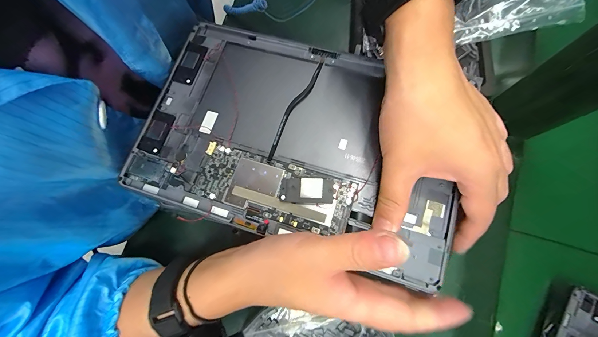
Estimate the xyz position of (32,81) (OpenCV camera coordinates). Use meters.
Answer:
(-0.138, -0.045, 0.141)

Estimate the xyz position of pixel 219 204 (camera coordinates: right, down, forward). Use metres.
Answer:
(-0.062, 0.028, 0.212)

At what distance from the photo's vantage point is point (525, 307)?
27.4cm

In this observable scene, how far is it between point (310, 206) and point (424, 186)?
86mm

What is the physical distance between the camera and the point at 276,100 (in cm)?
42.3

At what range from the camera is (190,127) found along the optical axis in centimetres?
23.3

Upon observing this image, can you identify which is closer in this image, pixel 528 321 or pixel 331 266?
pixel 331 266

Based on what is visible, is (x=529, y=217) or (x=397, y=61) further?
(x=529, y=217)

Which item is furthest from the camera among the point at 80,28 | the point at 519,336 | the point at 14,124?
the point at 519,336

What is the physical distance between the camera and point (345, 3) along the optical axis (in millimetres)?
367

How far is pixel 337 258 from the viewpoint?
0.493 feet

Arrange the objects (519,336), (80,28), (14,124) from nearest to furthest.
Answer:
(14,124) → (80,28) → (519,336)

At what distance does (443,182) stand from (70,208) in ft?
0.911

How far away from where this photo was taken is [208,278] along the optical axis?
18.3 centimetres

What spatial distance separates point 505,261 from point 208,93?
1.117ft

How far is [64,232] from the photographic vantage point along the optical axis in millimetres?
196

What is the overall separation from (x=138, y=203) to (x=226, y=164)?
0.356ft

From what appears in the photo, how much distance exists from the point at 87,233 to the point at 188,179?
0.086 m

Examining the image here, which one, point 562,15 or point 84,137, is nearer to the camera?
point 84,137

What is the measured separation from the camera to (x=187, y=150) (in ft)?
0.747

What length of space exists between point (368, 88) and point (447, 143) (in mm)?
96

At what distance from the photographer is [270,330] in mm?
273

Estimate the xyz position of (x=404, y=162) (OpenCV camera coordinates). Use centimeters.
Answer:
(6.5, -0.4, 16.9)
